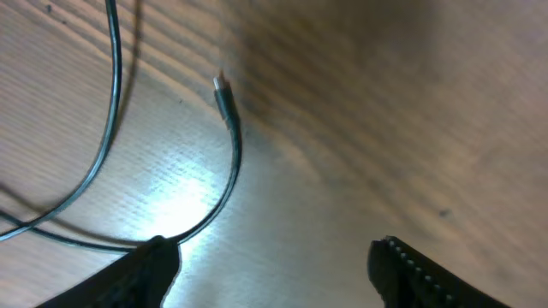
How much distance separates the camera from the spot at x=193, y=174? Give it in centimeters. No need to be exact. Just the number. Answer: 18
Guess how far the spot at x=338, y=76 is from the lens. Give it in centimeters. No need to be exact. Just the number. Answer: 17
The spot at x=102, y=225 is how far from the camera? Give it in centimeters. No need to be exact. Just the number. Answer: 19
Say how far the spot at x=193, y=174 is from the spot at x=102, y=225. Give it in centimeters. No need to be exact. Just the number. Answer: 7
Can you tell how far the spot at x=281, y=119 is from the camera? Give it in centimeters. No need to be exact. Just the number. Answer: 18
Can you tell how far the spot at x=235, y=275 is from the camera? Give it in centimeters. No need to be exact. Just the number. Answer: 20
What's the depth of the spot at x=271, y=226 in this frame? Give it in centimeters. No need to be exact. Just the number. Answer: 19
